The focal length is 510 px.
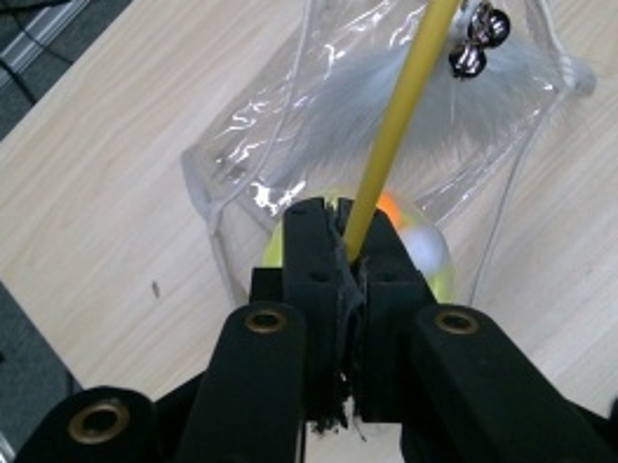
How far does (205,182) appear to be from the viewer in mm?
452

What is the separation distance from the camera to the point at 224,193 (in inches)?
17.63

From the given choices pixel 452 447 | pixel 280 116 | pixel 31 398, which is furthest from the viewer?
pixel 31 398

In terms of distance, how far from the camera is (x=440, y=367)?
0.066m

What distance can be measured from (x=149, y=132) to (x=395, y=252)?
413mm

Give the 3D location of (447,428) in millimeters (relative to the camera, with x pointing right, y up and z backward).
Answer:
(17, -24, -62)

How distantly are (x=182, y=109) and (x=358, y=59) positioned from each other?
6.49 inches

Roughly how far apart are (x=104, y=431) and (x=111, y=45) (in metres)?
0.491

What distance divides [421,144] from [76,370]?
0.368m

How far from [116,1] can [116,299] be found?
100.3cm

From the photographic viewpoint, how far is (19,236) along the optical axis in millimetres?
479

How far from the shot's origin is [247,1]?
0.458 m

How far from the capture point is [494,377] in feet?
0.207

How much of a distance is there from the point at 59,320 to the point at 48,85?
950mm

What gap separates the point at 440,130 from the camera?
426mm

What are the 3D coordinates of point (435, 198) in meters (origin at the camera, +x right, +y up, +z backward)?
(0.104, 0.027, -0.424)

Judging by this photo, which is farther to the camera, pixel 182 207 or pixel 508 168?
pixel 182 207

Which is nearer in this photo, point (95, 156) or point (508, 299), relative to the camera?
point (508, 299)

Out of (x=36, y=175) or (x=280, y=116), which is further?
(x=36, y=175)

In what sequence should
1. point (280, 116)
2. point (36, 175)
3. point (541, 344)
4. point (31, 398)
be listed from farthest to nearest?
point (31, 398) > point (36, 175) > point (280, 116) > point (541, 344)

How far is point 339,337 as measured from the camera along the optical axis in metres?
0.090

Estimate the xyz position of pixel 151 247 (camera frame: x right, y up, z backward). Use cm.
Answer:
(-14.3, -1.5, -45.8)

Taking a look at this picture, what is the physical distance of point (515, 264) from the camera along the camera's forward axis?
0.412 meters
